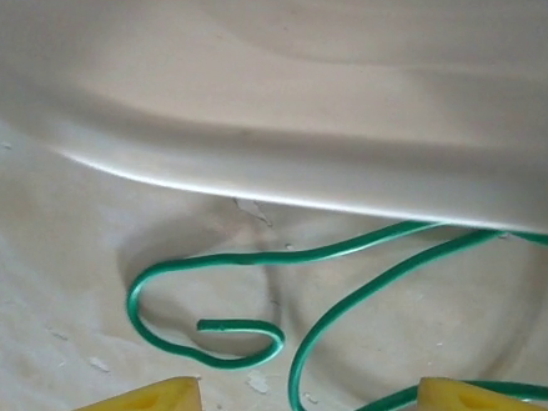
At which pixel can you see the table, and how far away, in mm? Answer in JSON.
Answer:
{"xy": [406, 330], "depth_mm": 120}

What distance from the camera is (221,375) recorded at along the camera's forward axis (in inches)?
5.70

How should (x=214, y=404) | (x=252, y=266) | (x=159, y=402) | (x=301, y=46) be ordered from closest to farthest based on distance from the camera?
(x=159, y=402)
(x=301, y=46)
(x=252, y=266)
(x=214, y=404)

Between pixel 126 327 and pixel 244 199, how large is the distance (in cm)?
6.0

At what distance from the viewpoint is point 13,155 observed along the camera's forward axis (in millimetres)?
143

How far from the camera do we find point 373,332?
12.3cm

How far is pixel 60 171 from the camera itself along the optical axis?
139mm

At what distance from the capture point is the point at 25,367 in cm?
17.2

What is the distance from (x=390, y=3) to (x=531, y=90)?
0.105ft

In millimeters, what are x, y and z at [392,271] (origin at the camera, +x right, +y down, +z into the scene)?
(28, 16, 116)

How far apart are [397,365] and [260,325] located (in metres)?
0.038

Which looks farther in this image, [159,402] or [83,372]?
[83,372]

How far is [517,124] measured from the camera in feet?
0.304

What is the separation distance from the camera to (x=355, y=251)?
118 mm

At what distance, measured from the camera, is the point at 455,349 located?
117 millimetres

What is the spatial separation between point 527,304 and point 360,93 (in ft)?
0.201

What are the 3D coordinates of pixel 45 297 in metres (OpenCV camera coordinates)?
(-0.071, 0.029, 0.158)

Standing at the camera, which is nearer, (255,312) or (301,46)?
(301,46)
